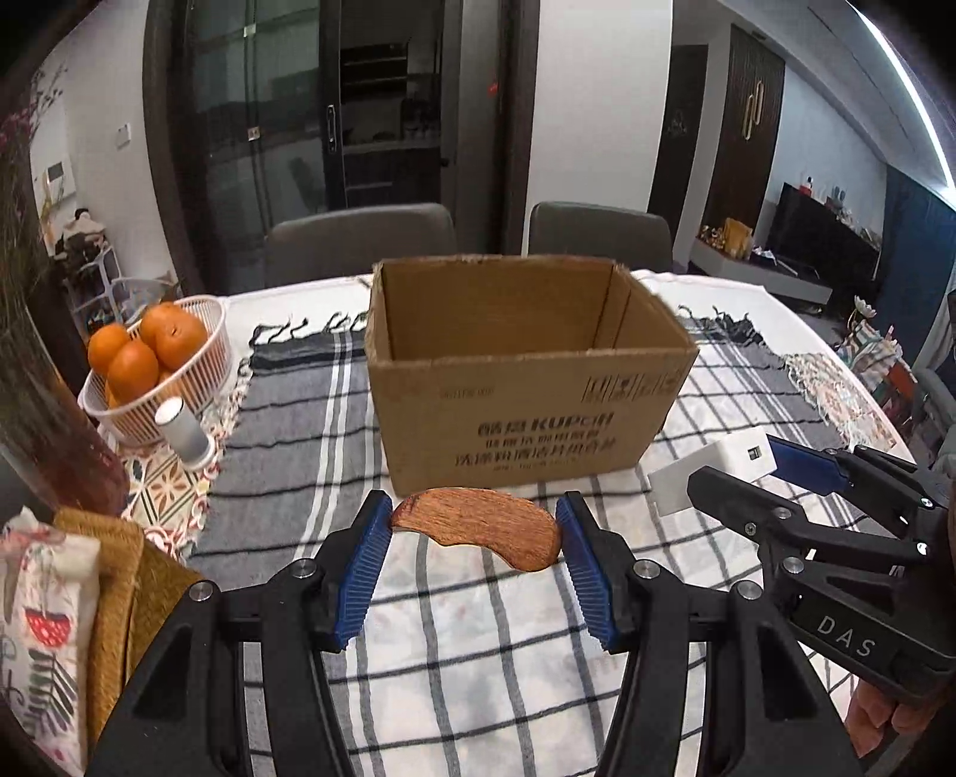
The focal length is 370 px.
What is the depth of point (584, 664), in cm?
21.1
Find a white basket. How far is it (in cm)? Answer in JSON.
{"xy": [201, 379], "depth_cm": 35.4}
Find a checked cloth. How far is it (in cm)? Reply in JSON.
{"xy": [476, 667], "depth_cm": 21.2}
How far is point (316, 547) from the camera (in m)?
0.271
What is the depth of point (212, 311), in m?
0.432
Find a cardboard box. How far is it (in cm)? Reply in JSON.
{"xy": [509, 370], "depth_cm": 21.7}
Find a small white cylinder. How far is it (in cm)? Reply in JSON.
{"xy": [190, 443], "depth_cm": 29.7}
